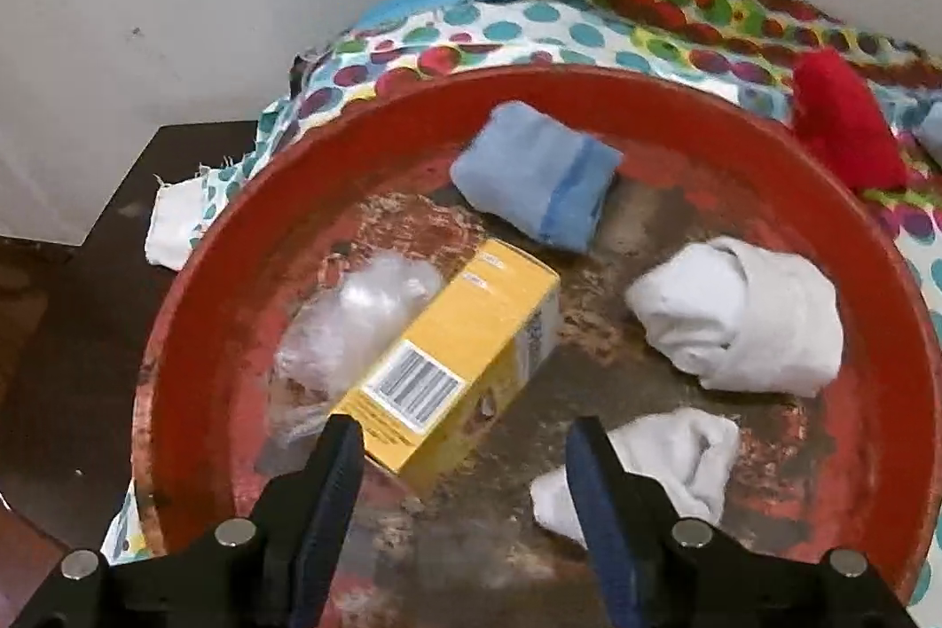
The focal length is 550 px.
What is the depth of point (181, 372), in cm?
20.7
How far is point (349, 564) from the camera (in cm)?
18.1
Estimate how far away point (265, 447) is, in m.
0.211
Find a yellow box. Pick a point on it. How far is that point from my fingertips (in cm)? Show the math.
Where the fingertips would meet: at (461, 422), depth ≈ 13.1 cm
Yellow box: at (439, 388), depth ≈ 16.5 cm
Ahead = object depth - fingertip depth = 16.5 - 13.1 = 3.4 cm
Right of the fingertips ≈ -0.7 cm
Down from the fingertips ≈ -0.2 cm
Distance = sqrt(ahead^2 + right^2 + down^2) = sqrt(3.4^2 + (-0.7)^2 + (-0.2)^2) = 3.5 cm
